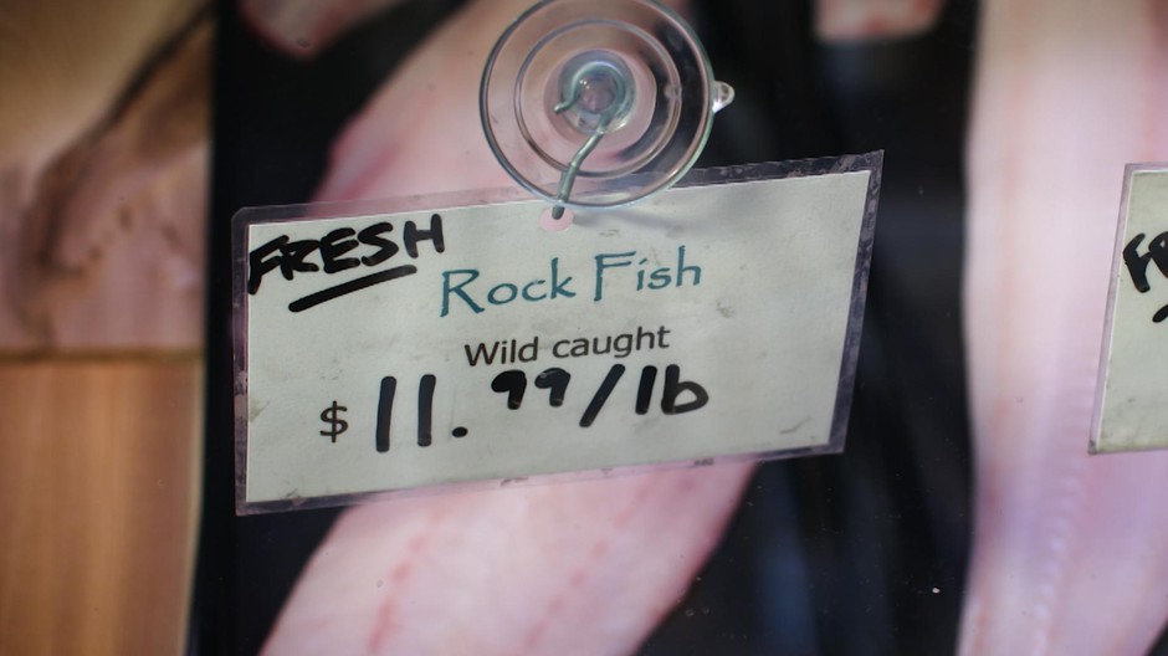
The distance from the spot at [1023, 538] to the metal hook seen at [592, 109] is 0.13 m.
The metal hook seen at [592, 109] sits 0.33 m from the camera.
Between the spot at [14, 357] and the spot at [1023, 538], the one closer to the camera is the spot at [14, 357].
Seen from the camera, the white price card seen at [547, 337] lies at a depth of 0.35 m.
The distance from the camera to the spot at [778, 334] is 0.36 m.
The spot at [225, 221] sits 0.33 m from the camera.
The distance of the white price card seen at [547, 337] from the spot at [14, 357] is about 0.09 m.
